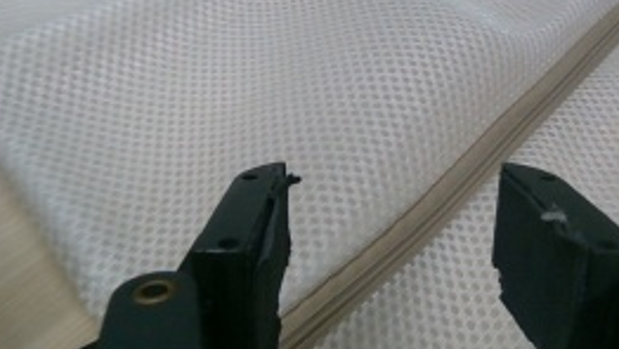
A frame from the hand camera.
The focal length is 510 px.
Point (x=450, y=152) and point (x=606, y=100) differ in depth, and the closer of them is point (x=450, y=152).
The camera's distance to point (x=263, y=48) is greater than its distance to point (x=88, y=284) by 6cm.
Relative to the camera, point (x=485, y=102) sits at a depth of 19cm.
Looking through the camera, point (x=199, y=3) is about 23cm away.
In camera coordinates, the zipper at (x=511, y=137) has a depth of 19cm.
